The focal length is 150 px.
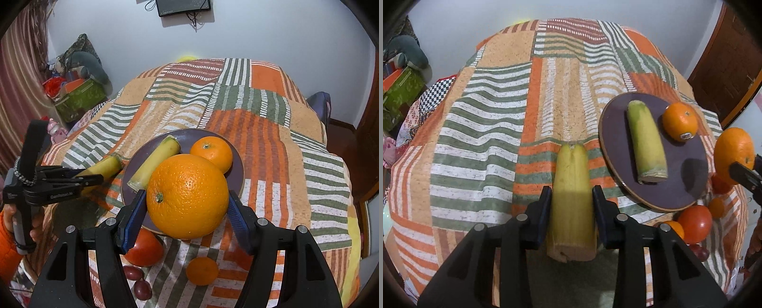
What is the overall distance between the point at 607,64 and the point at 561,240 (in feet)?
1.017

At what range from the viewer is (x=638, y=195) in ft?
0.463

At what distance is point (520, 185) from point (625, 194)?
0.115 metres

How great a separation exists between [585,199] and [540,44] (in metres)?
0.320

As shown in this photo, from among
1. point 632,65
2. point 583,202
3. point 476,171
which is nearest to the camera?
point 583,202

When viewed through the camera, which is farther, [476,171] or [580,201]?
[476,171]

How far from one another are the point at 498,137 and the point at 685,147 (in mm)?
277

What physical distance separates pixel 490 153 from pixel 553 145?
0.246 ft

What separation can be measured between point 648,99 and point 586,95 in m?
0.106

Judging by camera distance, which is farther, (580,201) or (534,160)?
(534,160)

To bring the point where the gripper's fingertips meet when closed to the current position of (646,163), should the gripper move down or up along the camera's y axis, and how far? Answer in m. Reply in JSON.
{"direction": "up", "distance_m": 0.023}

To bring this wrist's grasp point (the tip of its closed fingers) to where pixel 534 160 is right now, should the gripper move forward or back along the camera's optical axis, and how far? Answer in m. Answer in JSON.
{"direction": "forward", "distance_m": 0.031}

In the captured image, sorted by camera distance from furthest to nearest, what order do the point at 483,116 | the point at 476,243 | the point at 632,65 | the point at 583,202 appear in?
the point at 632,65
the point at 483,116
the point at 583,202
the point at 476,243

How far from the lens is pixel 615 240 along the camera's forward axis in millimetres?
63

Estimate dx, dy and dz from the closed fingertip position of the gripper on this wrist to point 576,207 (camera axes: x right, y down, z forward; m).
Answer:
(0.003, 0.003, -0.037)

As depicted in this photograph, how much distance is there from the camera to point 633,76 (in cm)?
27.0

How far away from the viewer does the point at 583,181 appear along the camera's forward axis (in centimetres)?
11.2

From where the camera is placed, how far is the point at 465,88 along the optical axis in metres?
0.181

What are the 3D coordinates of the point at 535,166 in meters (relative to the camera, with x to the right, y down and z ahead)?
(-0.041, 0.016, 0.158)

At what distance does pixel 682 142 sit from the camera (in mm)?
190

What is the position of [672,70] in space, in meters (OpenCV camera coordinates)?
(0.330, -0.271, 0.342)

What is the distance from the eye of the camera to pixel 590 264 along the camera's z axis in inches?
4.38

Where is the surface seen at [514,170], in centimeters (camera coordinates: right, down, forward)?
(-6.5, 1.9, 15.3)

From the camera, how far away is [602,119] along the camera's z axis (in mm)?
181

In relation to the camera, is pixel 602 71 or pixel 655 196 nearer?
pixel 655 196

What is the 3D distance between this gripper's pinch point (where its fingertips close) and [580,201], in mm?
33

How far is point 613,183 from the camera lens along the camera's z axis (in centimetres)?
15.5
